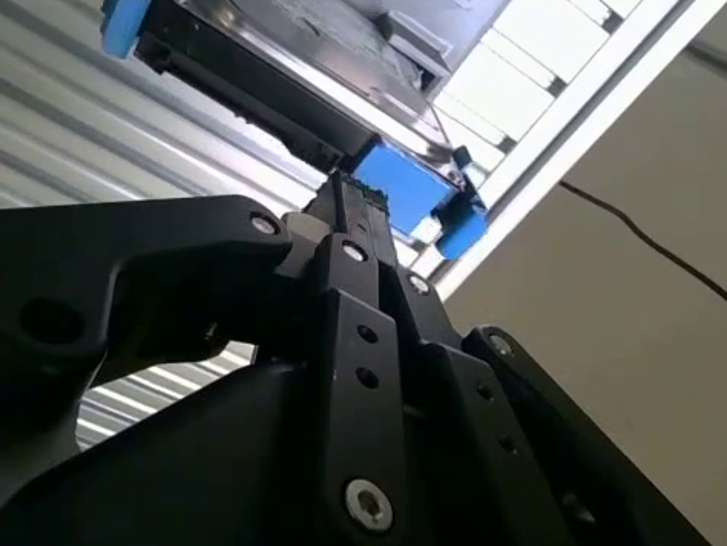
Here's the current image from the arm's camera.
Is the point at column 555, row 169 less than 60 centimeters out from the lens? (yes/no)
yes
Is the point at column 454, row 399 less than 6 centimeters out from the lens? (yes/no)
no
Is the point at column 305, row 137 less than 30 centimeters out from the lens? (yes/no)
yes
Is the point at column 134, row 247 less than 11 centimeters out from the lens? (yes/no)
yes
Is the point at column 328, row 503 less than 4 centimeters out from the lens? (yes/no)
no
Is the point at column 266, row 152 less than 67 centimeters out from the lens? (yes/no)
yes
